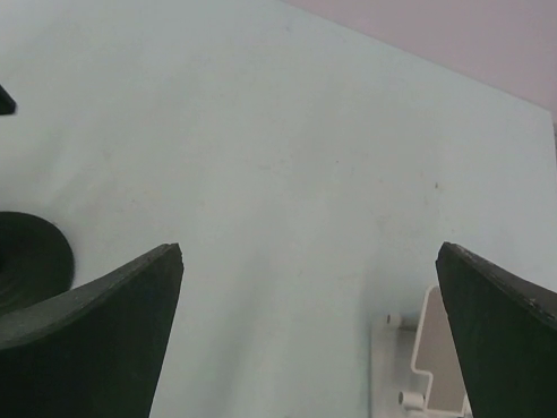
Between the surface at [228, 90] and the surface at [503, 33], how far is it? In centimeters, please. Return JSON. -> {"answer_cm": 38.5}
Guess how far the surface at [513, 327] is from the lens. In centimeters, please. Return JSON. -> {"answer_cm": 9.1}
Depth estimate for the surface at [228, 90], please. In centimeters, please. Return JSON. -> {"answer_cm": 53.5}
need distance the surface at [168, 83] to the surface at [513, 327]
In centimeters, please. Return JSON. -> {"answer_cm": 49.8}
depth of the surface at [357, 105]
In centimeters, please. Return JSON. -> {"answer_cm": 56.6}
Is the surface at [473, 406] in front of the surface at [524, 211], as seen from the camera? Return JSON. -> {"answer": true}
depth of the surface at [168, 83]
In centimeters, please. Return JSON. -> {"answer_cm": 52.3}
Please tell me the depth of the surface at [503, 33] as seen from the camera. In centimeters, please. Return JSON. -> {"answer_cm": 58.1}
